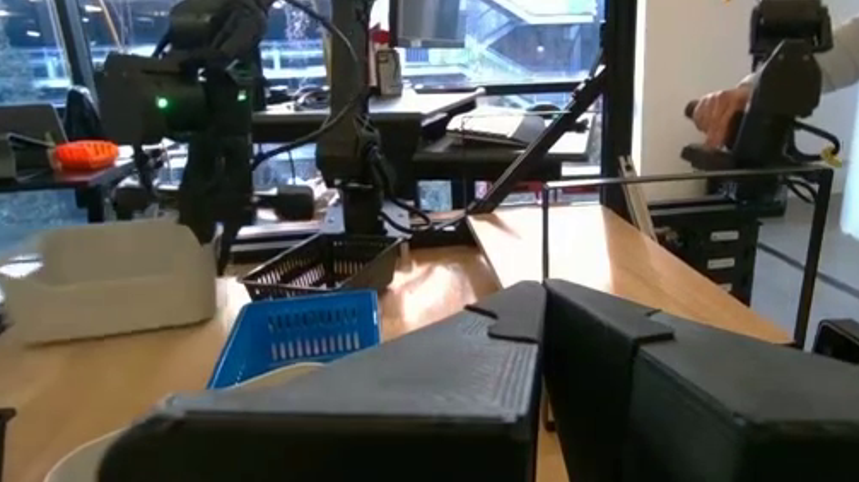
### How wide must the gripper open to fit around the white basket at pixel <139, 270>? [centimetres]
12

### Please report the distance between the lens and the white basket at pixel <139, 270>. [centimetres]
60

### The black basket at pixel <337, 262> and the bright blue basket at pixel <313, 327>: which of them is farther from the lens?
black basket

